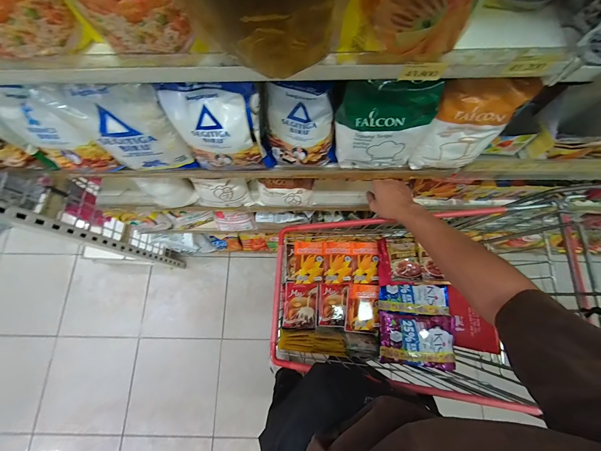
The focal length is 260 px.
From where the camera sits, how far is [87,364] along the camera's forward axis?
1331 millimetres

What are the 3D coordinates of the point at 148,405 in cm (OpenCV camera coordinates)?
(-73.4, 87.2, 127.9)

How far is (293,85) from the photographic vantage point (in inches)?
14.50

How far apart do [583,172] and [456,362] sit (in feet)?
1.78

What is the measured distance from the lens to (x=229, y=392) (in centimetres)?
126.8

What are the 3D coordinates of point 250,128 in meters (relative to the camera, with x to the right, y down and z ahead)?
(-0.075, -0.147, 0.402)

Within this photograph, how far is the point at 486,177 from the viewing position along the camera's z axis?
1.932ft

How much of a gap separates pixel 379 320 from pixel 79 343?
1.52 meters

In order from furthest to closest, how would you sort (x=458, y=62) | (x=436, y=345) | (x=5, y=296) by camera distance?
(x=5, y=296) > (x=436, y=345) > (x=458, y=62)

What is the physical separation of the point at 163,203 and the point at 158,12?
540mm

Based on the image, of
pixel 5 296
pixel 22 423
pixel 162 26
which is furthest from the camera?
pixel 5 296

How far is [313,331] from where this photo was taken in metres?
0.76

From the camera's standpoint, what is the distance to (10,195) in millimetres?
602

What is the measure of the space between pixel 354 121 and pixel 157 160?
1.158 feet

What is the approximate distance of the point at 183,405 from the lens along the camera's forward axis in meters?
1.26

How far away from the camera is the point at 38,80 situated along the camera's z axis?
33.6cm

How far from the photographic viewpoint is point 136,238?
1072 mm

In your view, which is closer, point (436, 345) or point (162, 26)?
point (162, 26)

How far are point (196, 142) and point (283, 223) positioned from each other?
0.49 meters

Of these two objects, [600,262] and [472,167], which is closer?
[472,167]

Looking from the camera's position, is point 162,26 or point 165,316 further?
point 165,316

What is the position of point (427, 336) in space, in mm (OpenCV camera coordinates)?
(345, 302, 719)

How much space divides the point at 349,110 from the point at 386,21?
5.78 inches
